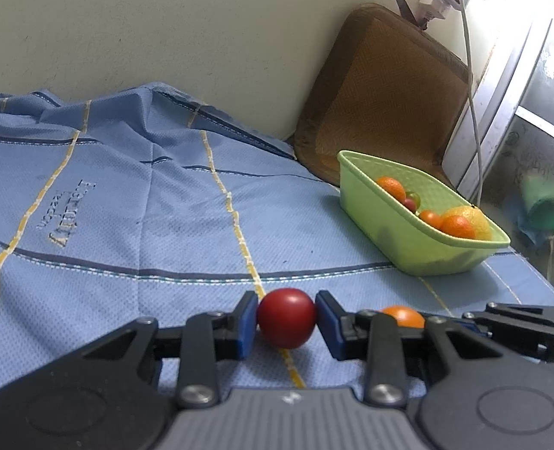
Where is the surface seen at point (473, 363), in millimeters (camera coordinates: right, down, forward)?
(47, 34, 62)

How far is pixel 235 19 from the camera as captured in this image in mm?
341

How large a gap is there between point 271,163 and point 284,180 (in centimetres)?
4.9

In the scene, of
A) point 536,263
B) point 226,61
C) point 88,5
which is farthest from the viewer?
point 536,263

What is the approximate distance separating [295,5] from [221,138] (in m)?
0.210

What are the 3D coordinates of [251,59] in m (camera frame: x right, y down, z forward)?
(-0.036, -0.219, 0.384)

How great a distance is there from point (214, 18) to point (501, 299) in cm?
46.8

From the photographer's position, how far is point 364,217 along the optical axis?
0.297m

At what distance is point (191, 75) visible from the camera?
0.368 m

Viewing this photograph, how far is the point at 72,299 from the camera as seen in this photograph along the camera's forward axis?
0.135 metres

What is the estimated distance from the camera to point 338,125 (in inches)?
18.74

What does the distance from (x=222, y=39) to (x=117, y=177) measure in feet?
0.762

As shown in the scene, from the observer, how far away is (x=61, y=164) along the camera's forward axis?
0.755ft

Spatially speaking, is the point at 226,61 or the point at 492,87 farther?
the point at 492,87

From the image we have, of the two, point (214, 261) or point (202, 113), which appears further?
point (202, 113)

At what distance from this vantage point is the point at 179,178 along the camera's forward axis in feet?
0.907

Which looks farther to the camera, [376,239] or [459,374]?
[376,239]

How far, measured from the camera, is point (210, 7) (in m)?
0.319

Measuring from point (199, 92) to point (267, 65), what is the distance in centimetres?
9.9

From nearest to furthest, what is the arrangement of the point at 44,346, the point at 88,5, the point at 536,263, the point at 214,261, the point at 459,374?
the point at 459,374, the point at 44,346, the point at 214,261, the point at 88,5, the point at 536,263

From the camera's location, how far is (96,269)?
0.517ft

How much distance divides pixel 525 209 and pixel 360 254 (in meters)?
0.536

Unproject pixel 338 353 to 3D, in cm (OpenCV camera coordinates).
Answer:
(2.2, 4.6, 10.7)
